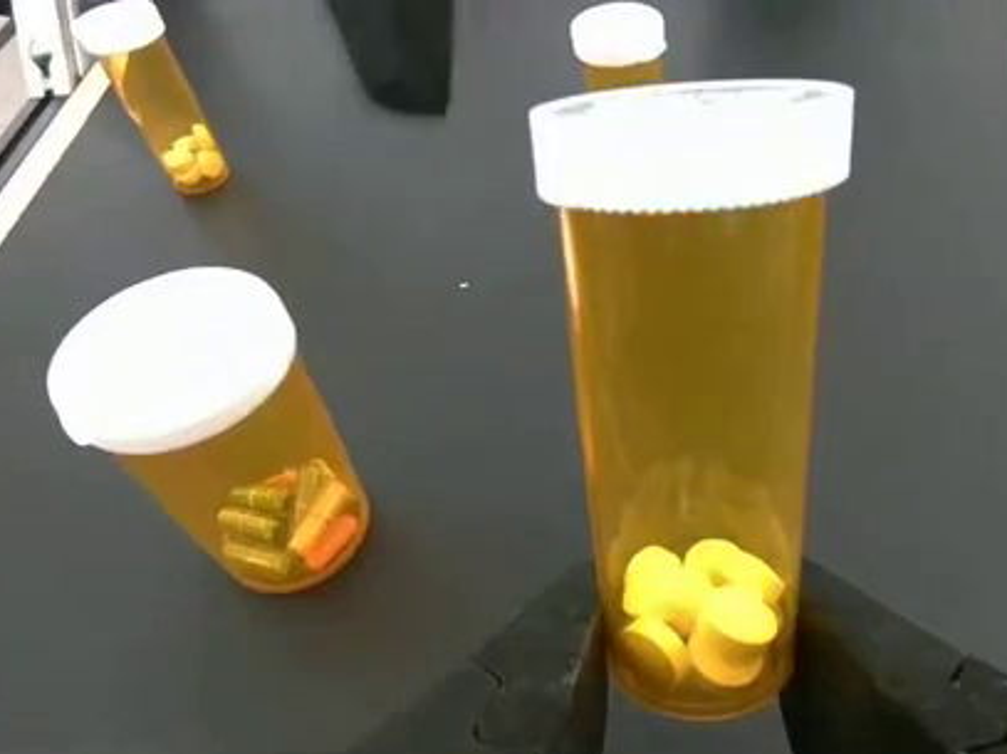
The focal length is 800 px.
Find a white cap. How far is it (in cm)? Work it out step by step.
Pixel: (171, 359)
Edge pixels: (61, 417), (282, 306)
Size in pixels = sqrt((282 - 61)^2 + (417 - 306)^2) = 247 px
True size ≈ 4.4 cm
Distance = focal length * true size / size in pixels = 800 * 4.4 / 247 = 14.3 cm
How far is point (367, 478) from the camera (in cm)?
21.3
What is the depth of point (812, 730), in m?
0.086
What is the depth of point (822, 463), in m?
0.205
